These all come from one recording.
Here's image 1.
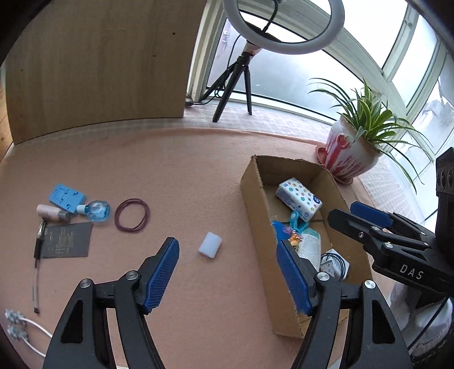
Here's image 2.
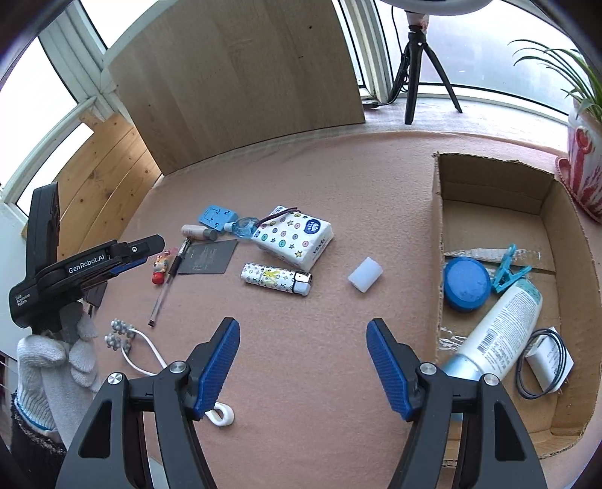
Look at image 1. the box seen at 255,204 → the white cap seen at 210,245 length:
8.2 cm
